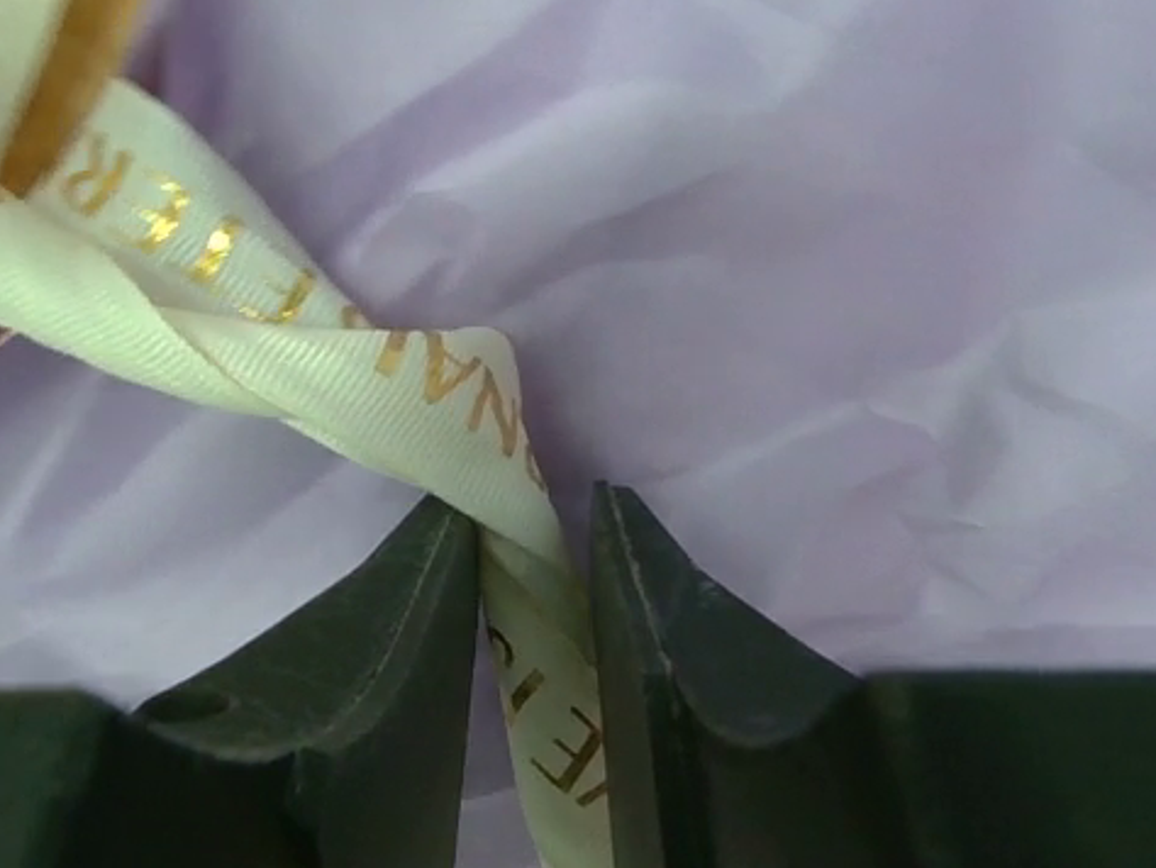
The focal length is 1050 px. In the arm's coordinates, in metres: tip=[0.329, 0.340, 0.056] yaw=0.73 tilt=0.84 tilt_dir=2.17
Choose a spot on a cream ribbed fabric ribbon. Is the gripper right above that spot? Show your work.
Cream ribbed fabric ribbon: at (145, 269)
Spot straight below the gripper: (498, 505)
Error right in the picture ≈ -0.050 m
Error up in the picture ≈ 0.034 m
Picture right, in the arm's axes = (cos(yaw), sin(yaw)) = (cos(0.73), sin(0.73)) = (0.745, 0.667)
Picture up, in the arm's axes = (-sin(yaw), cos(yaw)) = (-0.667, 0.745)
Move = error right × picture right + error up × picture up = -0.050 × (0.745, 0.667) + 0.034 × (-0.667, 0.745) = (-0.060, -0.008) m
Goal = tip + move = (0.329, 0.340) + (-0.060, -0.008) = (0.269, 0.332) m
Distance to move = √((-0.060)² + (-0.008)²) = 0.061 m
Lined up (within 0.02 m)? 0.061 ≥ 0.02, so no
